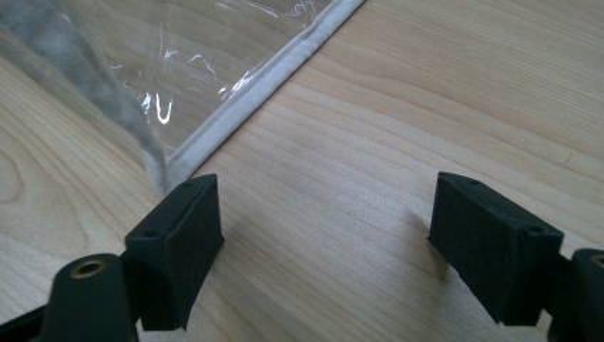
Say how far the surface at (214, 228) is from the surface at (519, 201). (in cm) 10.9 centimetres
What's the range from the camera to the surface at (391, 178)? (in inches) 4.7 inches
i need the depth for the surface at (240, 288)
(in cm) 9.9 centimetres
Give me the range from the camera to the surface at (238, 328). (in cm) 9.3 centimetres
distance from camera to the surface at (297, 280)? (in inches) 4.0 inches
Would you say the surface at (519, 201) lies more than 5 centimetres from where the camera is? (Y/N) Y
